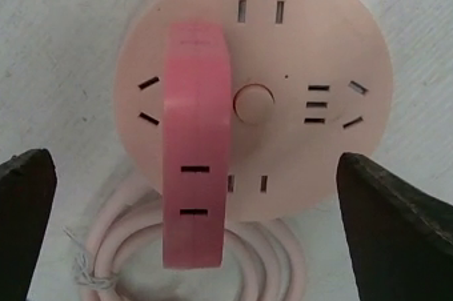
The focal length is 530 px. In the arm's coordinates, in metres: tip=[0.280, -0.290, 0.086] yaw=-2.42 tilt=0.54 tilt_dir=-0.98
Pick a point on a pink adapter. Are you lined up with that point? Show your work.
Pink adapter: pixel (253, 73)
Spot straight below the gripper: (193, 165)
Error right in the image: about 0.022 m
Error up in the image: about 0.015 m
Image right, in the arm's axes = (cos(yaw), sin(yaw)) = (cos(-2.42), sin(-2.42)) = (-0.751, -0.661)
Image up, in the arm's axes = (-sin(yaw), cos(yaw)) = (0.661, -0.751)
Move = error right * image right + error up * image up = 0.022 * (-0.751, -0.661) + 0.015 * (0.661, -0.751) = (-0.007, -0.026) m
Target = tip + move = (0.280, -0.290) + (-0.007, -0.026) = (0.273, -0.316) m
Length of the move = sqrt((-0.007)^2 + (-0.026)^2) = 0.027 m
Lined up (within 0.02 m)? 0.027 >= 0.02, so no
